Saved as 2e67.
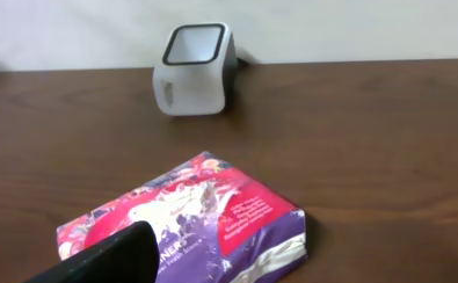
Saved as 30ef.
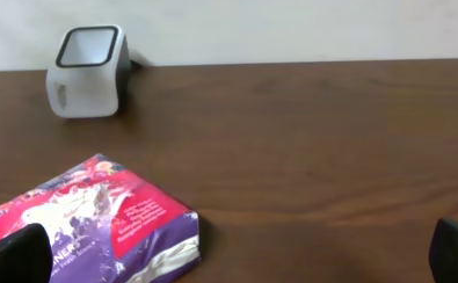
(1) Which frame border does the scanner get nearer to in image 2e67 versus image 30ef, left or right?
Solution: right
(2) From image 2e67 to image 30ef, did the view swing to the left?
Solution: no
